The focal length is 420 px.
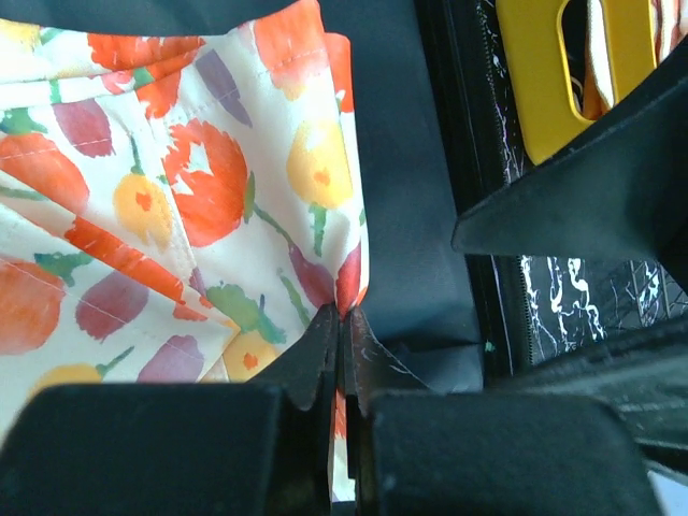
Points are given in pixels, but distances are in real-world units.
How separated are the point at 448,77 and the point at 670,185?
0.09 metres

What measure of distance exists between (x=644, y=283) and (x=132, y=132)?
1.928ft

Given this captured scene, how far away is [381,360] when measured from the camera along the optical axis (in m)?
0.09

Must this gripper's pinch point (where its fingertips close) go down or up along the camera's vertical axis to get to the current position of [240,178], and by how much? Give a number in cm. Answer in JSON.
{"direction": "up", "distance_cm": 4.8}

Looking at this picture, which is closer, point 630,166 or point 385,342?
point 385,342

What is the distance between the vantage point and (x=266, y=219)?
0.480ft

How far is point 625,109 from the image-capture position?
0.425 ft

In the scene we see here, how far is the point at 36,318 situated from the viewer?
13.1cm

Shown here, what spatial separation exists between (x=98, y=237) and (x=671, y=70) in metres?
0.19

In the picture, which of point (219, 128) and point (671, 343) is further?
point (219, 128)

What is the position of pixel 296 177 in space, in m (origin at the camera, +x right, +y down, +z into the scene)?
(-0.015, -0.026, 0.130)

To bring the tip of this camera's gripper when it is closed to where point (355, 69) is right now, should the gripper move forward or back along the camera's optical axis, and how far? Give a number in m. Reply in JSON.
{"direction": "forward", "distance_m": 0.042}

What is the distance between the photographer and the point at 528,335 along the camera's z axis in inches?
7.82

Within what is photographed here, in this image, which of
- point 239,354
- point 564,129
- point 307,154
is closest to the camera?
point 307,154

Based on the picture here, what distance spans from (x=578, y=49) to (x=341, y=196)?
0.893ft

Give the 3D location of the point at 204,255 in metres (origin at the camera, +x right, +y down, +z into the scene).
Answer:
(-0.052, -0.002, 0.154)

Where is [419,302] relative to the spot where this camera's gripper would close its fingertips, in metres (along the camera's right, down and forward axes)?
(0.042, 0.003, 0.077)

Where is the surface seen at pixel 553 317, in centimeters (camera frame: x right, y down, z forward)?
(21.0, 5.6, 42.2)

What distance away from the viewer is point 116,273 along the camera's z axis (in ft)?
0.47

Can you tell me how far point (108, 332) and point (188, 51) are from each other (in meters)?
0.10

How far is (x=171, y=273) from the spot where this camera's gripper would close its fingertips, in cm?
6.3

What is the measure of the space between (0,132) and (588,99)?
339 millimetres

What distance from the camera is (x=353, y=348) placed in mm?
102

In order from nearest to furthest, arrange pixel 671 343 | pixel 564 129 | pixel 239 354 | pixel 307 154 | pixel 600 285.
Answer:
pixel 671 343
pixel 307 154
pixel 239 354
pixel 564 129
pixel 600 285

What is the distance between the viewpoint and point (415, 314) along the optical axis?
0.761 feet

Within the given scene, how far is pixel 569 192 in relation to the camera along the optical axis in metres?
0.14

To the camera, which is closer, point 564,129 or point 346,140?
point 346,140
